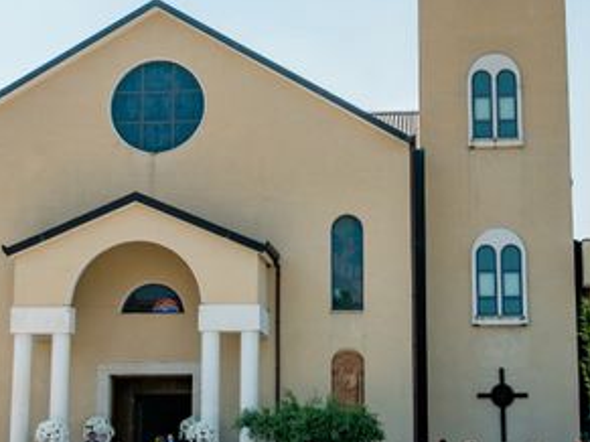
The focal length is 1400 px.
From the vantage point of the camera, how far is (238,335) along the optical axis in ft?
103

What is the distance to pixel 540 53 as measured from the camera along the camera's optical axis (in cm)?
3387

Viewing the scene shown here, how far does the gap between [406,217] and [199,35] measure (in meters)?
6.60

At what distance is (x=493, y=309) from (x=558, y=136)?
4.43 meters

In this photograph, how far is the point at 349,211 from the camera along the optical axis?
106 ft

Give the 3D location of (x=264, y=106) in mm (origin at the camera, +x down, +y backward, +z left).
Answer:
(-2713, -33015, 720)

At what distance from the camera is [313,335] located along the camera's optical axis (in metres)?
31.9

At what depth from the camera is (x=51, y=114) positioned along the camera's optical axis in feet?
110

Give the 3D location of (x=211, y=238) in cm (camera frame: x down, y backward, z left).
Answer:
(37, -3044, 181)

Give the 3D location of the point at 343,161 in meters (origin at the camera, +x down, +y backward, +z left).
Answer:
(-1.40, -32.62, -1.14)

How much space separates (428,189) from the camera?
109 ft

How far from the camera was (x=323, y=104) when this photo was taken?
3285cm

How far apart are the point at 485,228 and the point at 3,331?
37.8 ft

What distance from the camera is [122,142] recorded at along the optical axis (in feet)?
109

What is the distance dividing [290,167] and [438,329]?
202 inches

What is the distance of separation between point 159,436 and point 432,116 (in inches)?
395

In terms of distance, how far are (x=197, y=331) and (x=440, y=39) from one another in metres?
9.28

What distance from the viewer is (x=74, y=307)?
105ft
